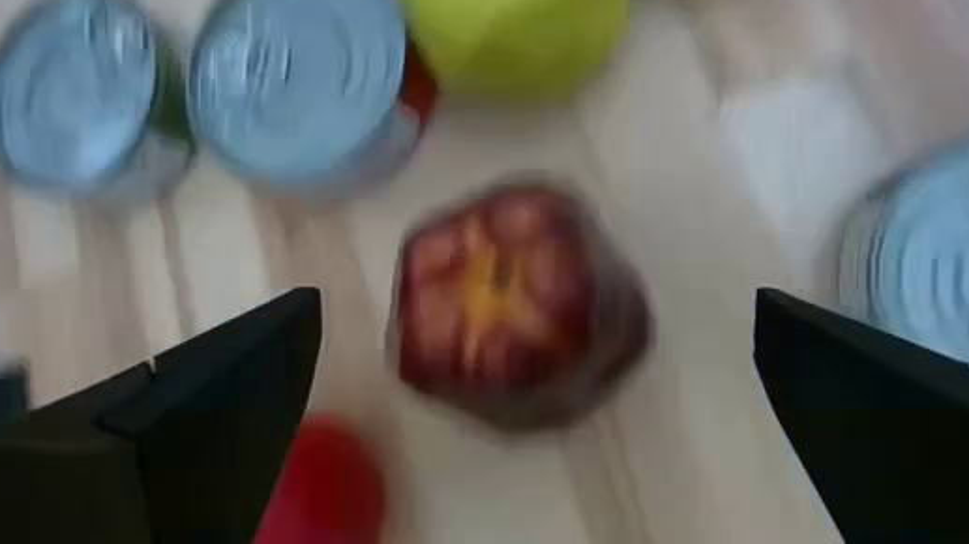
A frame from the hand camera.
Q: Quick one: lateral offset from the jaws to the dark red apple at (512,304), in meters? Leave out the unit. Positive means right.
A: -0.004
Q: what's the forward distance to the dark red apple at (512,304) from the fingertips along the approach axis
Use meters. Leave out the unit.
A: 0.020
